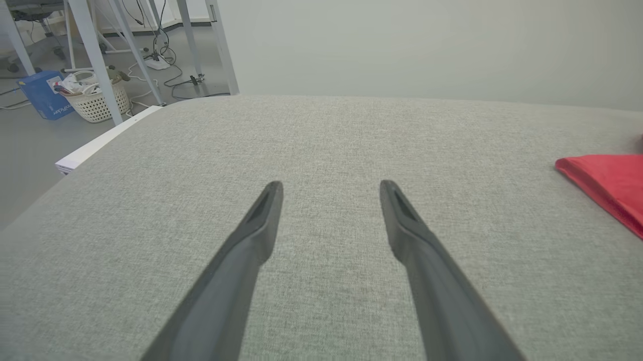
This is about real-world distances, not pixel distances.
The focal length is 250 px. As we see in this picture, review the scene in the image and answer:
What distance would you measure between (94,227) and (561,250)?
0.356m

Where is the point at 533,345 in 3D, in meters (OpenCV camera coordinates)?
(0.114, 0.094, 0.124)

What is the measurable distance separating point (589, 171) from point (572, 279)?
108 millimetres

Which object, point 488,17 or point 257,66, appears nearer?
point 488,17

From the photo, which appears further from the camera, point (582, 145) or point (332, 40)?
point (332, 40)

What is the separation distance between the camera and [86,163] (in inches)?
11.32

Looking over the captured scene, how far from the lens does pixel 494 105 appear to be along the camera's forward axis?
34.5cm

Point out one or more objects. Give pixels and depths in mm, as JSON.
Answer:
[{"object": "white basket", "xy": [98, 103], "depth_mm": 1045}]

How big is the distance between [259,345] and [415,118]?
11.06 inches

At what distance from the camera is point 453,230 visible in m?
0.176

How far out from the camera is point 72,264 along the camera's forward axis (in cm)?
17.2

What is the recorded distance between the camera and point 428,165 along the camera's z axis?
0.229 metres

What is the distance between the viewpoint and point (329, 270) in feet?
0.522

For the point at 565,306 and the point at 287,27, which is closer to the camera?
the point at 565,306

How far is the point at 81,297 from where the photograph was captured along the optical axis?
0.153 metres

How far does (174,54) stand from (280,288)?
7.384 ft

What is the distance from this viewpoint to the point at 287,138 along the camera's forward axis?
27.4cm

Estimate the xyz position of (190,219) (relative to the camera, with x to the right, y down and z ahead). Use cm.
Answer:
(-10.5, 3.8, 19.6)
